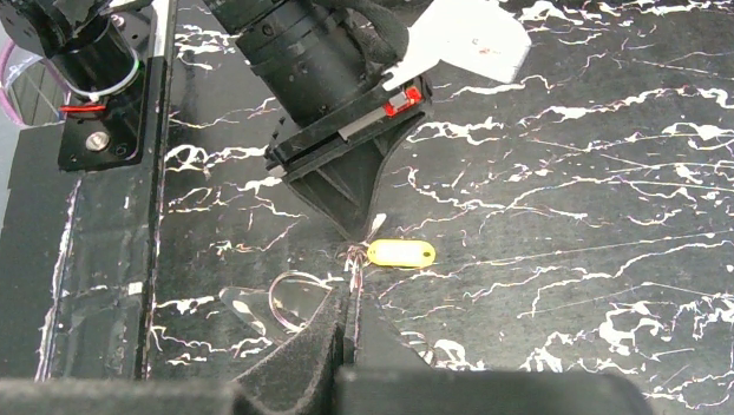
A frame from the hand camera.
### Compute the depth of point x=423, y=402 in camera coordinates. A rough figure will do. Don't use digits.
thirty-two millimetres

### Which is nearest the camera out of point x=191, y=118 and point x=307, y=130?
point x=307, y=130

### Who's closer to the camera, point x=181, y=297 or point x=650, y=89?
point x=181, y=297

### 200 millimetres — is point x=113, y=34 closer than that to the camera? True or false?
false

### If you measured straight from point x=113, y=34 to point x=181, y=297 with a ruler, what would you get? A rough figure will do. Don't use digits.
two hundred thirty-three millimetres

